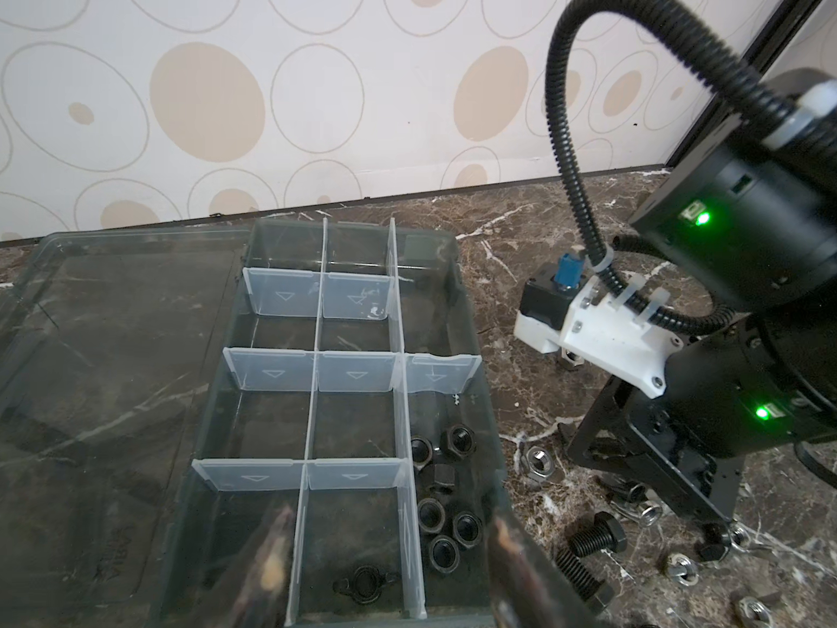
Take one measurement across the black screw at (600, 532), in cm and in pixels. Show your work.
Real span: about 3.4 cm
Edge pixels: (571, 536), (623, 530)
Apparent span = sqrt((623 - 571)^2 + (536 - 530)^2) = 52 px
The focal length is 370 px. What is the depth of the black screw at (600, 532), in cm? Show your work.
Distance from the camera = focal length * real span / apparent span = 370 * 3.4 / 52 = 24.2 cm
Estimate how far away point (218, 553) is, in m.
0.23
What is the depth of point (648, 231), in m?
0.15
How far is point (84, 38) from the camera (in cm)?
30.5
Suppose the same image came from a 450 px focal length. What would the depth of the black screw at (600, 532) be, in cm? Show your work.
Distance from the camera = focal length * real span / apparent span = 450 * 3.4 / 52 = 29.4 cm
